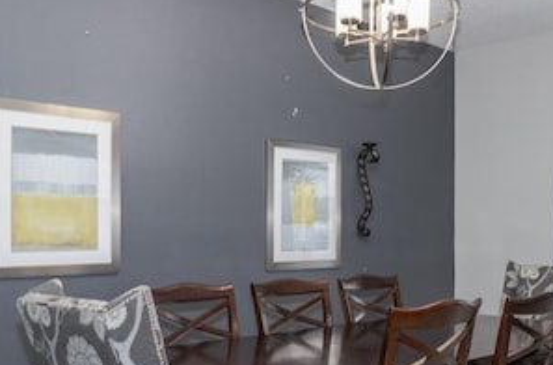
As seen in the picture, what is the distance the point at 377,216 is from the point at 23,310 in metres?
3.35

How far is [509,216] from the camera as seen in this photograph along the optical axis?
5.19 metres

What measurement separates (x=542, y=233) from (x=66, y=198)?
3394mm

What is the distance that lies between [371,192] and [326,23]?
1.21 metres

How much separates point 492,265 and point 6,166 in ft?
11.9

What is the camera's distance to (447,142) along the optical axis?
5.52m

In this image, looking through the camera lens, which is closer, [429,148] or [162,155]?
[162,155]

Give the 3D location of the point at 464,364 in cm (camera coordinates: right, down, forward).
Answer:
(60, 58, 209)

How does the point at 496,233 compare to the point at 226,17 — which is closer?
the point at 226,17

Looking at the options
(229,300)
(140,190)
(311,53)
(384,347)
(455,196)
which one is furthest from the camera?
(455,196)

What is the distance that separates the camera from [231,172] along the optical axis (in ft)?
13.4

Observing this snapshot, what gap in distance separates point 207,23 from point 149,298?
2742 millimetres

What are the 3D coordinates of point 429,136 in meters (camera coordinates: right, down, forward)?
(1.22, -0.36, 5.37)

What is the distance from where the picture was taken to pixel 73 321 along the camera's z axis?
164cm

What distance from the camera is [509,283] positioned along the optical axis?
151 inches

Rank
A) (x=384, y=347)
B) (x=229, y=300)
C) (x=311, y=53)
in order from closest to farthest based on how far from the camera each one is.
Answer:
(x=384, y=347)
(x=229, y=300)
(x=311, y=53)

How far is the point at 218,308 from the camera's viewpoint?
3.00 meters

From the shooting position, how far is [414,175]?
206 inches

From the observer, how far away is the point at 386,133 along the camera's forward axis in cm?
501

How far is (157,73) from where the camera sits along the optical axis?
3830mm

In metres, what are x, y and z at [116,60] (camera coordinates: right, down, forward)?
(-0.81, -0.62, 3.68)

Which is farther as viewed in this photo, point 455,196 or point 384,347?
point 455,196

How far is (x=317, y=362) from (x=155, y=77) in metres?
2.07
